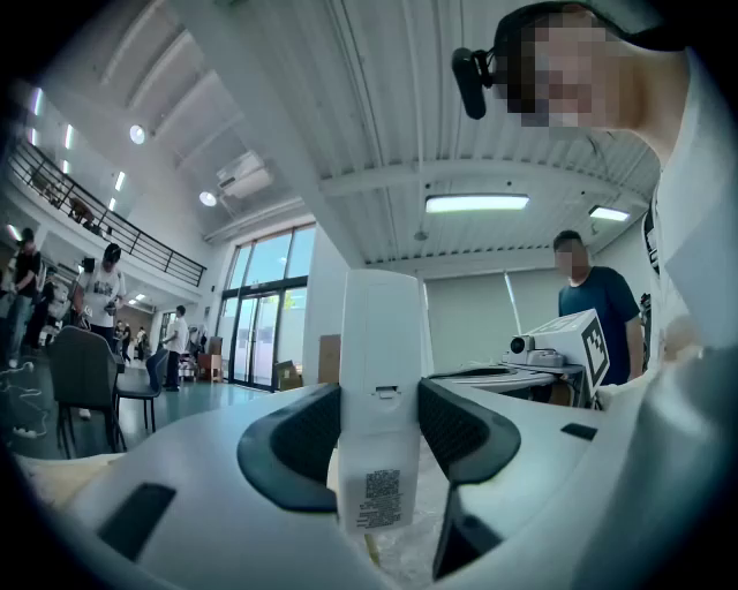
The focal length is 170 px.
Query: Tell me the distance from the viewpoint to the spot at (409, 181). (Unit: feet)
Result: about 5.4 ft
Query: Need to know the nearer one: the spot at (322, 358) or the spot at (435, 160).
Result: the spot at (435, 160)
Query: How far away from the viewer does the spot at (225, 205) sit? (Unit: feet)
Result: about 14.4 ft
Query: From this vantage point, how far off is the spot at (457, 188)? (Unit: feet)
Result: about 6.1 ft
